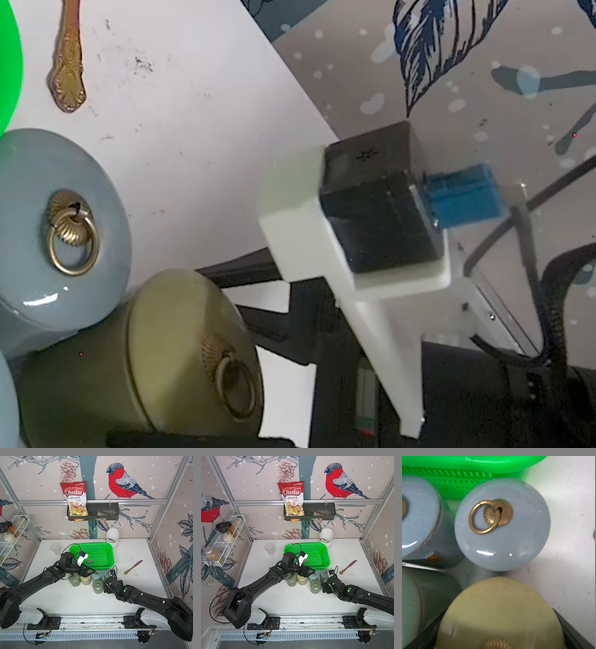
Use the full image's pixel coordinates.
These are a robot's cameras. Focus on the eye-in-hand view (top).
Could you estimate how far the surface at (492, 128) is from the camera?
~708 mm
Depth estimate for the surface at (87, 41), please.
~413 mm
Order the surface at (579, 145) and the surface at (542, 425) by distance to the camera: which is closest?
The surface at (542, 425)
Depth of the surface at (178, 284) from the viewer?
~260 mm
